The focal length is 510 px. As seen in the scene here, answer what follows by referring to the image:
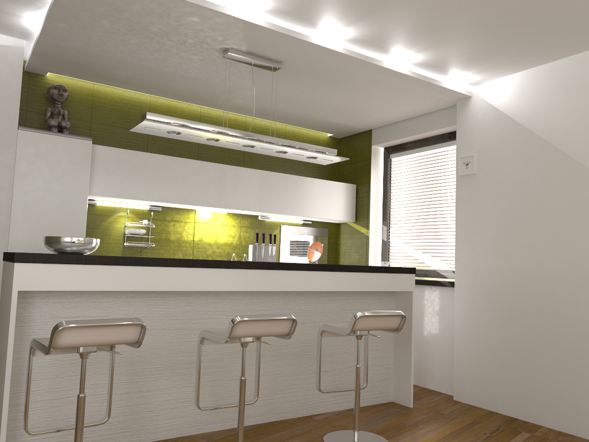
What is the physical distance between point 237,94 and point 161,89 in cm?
69

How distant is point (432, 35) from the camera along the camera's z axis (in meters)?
3.56

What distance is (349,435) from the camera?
3.36m

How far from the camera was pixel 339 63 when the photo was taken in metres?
3.91

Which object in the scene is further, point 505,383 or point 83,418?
point 505,383

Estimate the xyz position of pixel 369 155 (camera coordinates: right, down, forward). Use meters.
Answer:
(0.85, -0.74, 5.76)

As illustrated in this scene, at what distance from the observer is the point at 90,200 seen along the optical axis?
453cm

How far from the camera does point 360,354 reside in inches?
163

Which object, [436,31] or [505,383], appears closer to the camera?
[436,31]

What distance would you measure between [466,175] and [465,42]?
4.11ft

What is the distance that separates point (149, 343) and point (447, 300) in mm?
2780

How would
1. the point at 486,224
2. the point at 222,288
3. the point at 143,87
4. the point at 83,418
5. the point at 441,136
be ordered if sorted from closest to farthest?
the point at 83,418
the point at 222,288
the point at 486,224
the point at 143,87
the point at 441,136

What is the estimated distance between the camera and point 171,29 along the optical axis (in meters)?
3.42

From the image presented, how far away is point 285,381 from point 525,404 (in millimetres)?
1854

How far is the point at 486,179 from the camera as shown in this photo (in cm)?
434

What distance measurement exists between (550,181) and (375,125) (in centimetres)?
215

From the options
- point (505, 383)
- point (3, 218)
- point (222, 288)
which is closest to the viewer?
point (222, 288)

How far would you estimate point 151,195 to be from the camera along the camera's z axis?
453 cm

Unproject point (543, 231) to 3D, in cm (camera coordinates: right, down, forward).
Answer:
(190, 8, 389)

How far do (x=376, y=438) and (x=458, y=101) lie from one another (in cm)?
300

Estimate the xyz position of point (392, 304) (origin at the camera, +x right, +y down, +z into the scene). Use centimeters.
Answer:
(84, 72, 436)

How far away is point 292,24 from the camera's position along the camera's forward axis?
11.4 feet

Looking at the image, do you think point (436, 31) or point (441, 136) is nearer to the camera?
point (436, 31)
